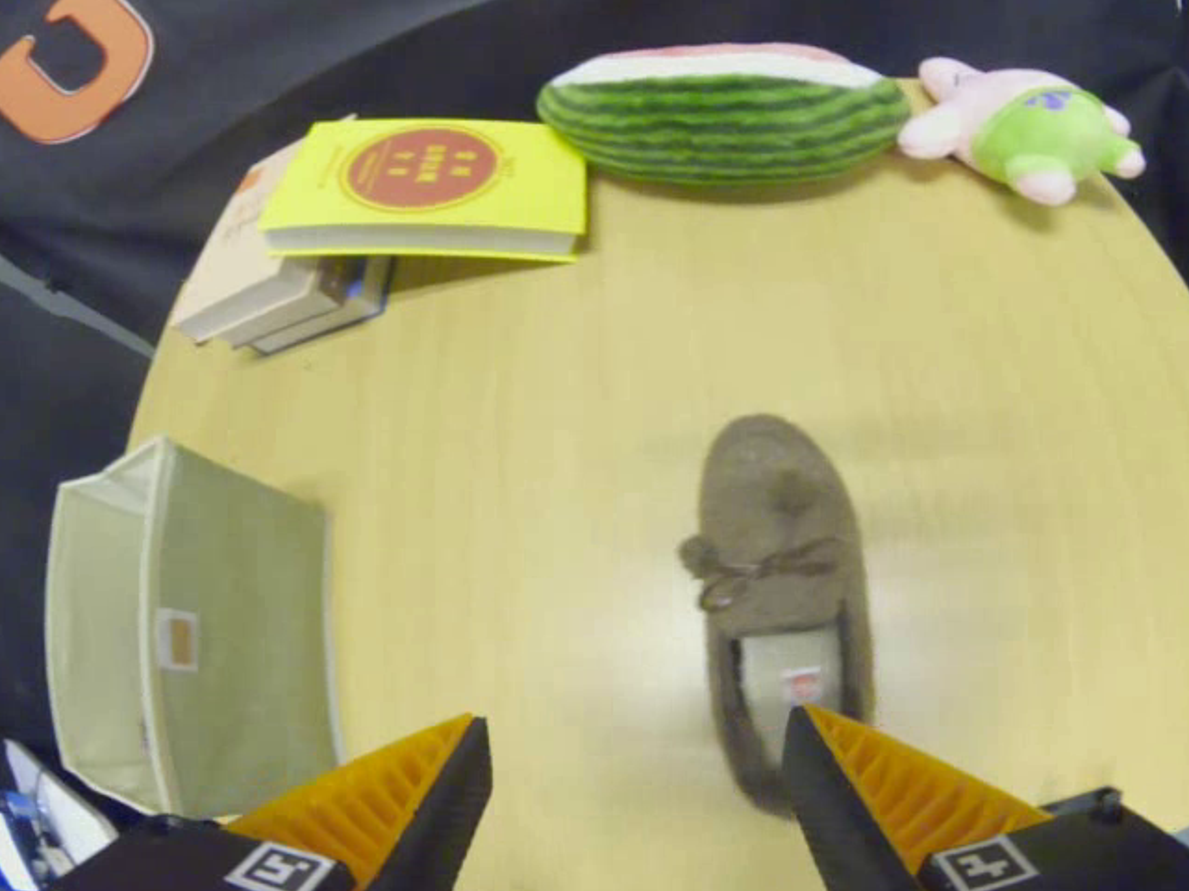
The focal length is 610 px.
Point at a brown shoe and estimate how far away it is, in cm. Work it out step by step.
Position in the image: (773, 551)
Edge pixels: (708, 628), (863, 596)
Apparent size = √((863 - 708)² + (628 - 596)²) = 158 px
Physical size ≈ 7.2 cm
Distance = focal length × physical size / apparent size = 610 × 7.2 / 158 = 27.8 cm
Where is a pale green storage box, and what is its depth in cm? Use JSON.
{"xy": [189, 656], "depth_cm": 28.2}
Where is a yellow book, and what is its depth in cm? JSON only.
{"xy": [402, 184], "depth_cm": 40.7}
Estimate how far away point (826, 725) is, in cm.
13.6
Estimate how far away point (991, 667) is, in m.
0.285
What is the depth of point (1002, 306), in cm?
36.1
